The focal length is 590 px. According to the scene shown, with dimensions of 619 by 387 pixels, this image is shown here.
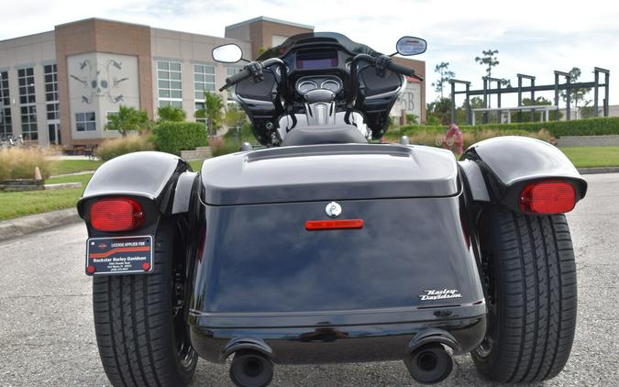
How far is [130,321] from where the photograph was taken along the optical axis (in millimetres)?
2104

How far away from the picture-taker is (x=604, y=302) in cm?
373

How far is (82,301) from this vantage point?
4.17 metres

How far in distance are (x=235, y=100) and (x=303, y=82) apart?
1.54 ft

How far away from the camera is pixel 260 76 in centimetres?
370

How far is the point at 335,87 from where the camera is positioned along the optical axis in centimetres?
364

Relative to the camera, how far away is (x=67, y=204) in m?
9.55

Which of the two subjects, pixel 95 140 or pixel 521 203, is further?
pixel 95 140

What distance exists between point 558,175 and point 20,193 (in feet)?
36.2

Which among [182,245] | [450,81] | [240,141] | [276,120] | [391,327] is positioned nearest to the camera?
[391,327]

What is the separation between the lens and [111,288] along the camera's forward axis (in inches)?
82.9

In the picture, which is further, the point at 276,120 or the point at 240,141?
the point at 240,141

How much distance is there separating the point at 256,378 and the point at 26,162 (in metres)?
13.4

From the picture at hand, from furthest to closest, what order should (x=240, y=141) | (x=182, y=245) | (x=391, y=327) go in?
(x=240, y=141) > (x=182, y=245) > (x=391, y=327)

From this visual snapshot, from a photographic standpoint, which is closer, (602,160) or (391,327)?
(391,327)

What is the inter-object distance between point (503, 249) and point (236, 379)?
1.06 metres

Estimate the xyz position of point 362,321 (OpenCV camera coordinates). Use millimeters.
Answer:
(166, 399, 1830)

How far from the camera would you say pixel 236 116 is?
145 feet

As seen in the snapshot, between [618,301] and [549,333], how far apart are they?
1.93 m

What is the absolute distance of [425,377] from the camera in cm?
184

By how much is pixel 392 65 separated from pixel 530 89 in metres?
47.6

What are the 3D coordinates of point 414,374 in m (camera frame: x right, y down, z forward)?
(0.33, 0.57, 1.84)

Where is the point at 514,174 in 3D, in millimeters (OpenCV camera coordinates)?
(739, -68, 2109)
